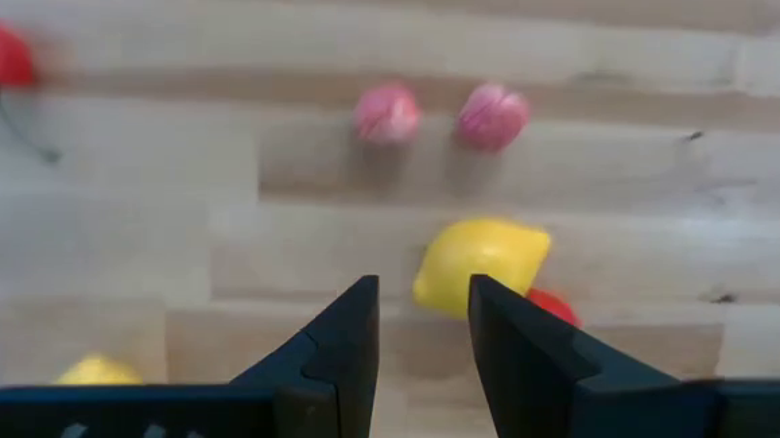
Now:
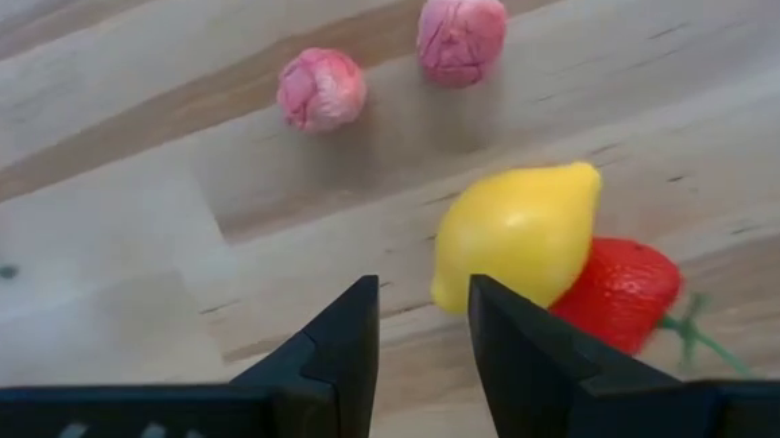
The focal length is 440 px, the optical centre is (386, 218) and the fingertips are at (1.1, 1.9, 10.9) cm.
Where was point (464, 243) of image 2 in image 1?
[448, 261]
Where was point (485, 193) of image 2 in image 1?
[475, 227]
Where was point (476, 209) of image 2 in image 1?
[462, 239]
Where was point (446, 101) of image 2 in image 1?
[463, 157]
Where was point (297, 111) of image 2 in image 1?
[368, 123]
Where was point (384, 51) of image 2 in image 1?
[434, 107]
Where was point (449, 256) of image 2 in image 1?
[435, 267]
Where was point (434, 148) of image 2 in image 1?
[442, 186]
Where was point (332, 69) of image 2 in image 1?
[404, 104]
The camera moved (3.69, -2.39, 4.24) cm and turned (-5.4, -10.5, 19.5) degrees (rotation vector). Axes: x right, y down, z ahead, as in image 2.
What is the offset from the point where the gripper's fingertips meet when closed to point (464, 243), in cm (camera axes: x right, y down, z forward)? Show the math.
Same point in image 1: (448, 261)
Lens distortion: small
With the camera's turn undone = (448, 261) rotated by (5.4, 10.5, -19.5) degrees = (536, 183)
Parallax in x = 536 - 464 = 72 px
Pixels from centre = 536 - 386 = 150 px
Depth = (focal length * move right - pixels from centre * move ahead) / parallax = (440 * 3.69 - 150 * 4.24) / 72 = (1623.6 - 636) / 72 = 987.6 / 72 = 13.7 cm
Right of the camera = (x - centre x) * depth / focal length = (464 - 386) * 13.7 / 440 = 2.4 cm
Down from the camera = (y - centre y) * depth / focal length = (243 - 218) * 13.7 / 440 = 0.8 cm
From the fingertips = (right, down, depth) - fingertips = (2.4, 0.8, 13.7) - (1.1, 1.9, 10.9) = (1.3, -1.1, 2.8) cm
If I closed now, would that point be between the fingertips? no
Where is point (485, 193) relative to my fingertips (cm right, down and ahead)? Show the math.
Same point in image 1: (475, 227)
Lens distortion: small
With the camera's turn undone = (475, 227) rotated by (5.4, 10.5, -19.5) degrees = (553, 139)
Parallax in x = 553 - 485 = 68 px
Pixels from centre = 553 - 386 = 167 px
Depth = (focal length * move right - pixels from centre * move ahead) / parallax = (440 * 3.69 - 167 * 4.24) / 68 = (1623.6 - 708.08) / 68 = 915.52 / 68 = 13.5 cm
Right of the camera = (x - centre x) * depth / focal length = (485 - 386) * 13.5 / 440 = 3.0 cm
Down from the camera = (y - centre y) * depth / focal length = (193 - 218) * 13.5 / 440 = -0.8 cm
From the fingertips = (right, down, depth) - fingertips = (3.0, -0.8, 13.5) - (1.1, 1.9, 10.9) = (1.9, -2.7, 2.6) cm
If I closed now, would that point be between the fingertips? no
